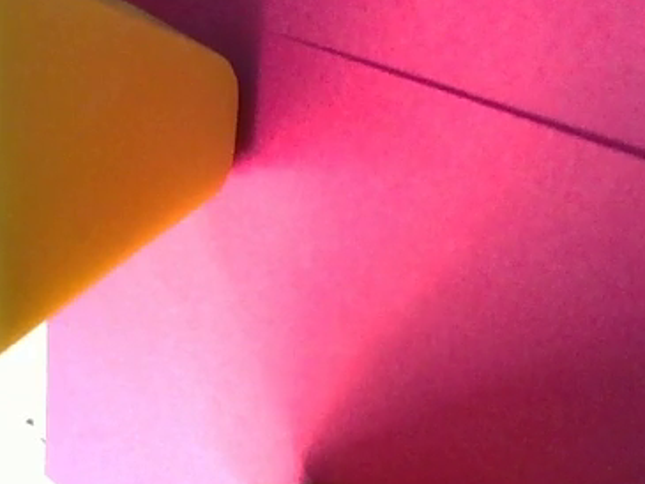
Work out how far point <23, 143> is from the camera's viewpoint. Tell me briefly. -> The camera is 5.2 centimetres from point <23, 143>.
What depth would a depth sensor at the camera report for point <163, 438>? Tell me briefly. -> Roughly 10.5 centimetres from the viewpoint.
Between point <69, 311> and point <211, 23>, which is further from where the shot was taken? Tell me briefly. -> Point <69, 311> is further away.
Estimate the real-world distance between point <69, 311> and point <163, 438>. Tell me briefly. -> 2.6 centimetres or so.
From where this photo was taken, how far away is point <189, 7>? Tell me briefly. -> The camera is 8.2 centimetres from point <189, 7>.
What distance is point <290, 204> from the camera at? Tell me briefly. -> 8.1 centimetres, roughly.
